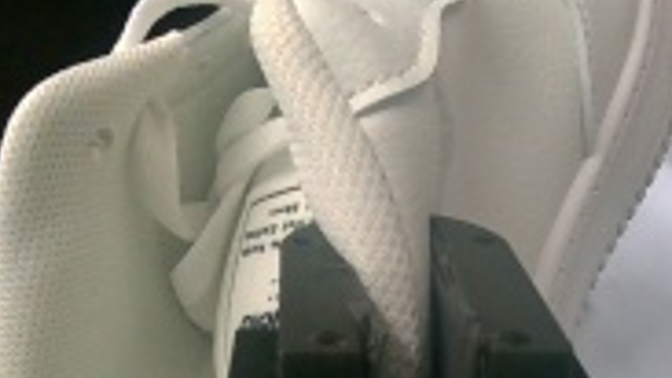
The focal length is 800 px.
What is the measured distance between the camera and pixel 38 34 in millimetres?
1156

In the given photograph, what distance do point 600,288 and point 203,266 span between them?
33.2cm

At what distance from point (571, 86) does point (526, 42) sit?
0.015 m

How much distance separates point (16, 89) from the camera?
117.1 cm

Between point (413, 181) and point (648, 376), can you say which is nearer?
point (413, 181)

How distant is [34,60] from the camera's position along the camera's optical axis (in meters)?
1.165

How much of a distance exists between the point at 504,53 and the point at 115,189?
73mm

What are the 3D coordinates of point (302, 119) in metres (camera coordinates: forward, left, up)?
(0.097, 0.004, 0.008)

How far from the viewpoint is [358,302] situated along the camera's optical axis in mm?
87

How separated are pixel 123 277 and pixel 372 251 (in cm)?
6.2

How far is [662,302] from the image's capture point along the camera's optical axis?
1.306 ft

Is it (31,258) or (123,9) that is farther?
(123,9)

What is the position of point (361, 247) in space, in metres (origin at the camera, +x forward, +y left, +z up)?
(0.094, -0.003, -0.007)

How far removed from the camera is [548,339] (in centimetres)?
7.6

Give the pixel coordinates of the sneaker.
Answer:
(460,75)

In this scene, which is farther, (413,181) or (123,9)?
(123,9)

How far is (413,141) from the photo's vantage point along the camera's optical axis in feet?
0.346

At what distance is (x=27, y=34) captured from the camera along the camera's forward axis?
1152 mm
